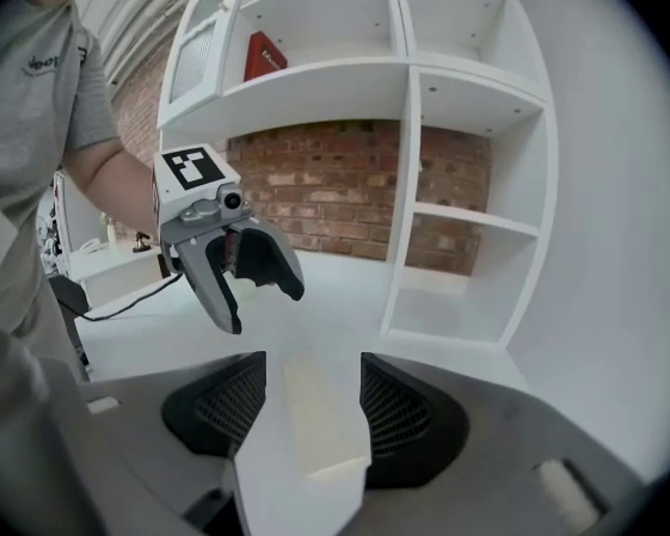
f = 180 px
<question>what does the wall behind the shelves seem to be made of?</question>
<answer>red brick</answer>
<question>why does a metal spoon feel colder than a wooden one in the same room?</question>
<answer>metal conducts heat away from your hand faster than wood does.</answer>
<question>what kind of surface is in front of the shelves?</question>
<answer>it's a plain white desk or tabletop.</answer>
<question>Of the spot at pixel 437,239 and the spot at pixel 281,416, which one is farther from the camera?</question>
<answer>The spot at pixel 437,239 lies farther out.</answer>
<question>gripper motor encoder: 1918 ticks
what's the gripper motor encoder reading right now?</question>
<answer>1918 ticks</answer>
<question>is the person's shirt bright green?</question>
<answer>no, it's grey</answer>
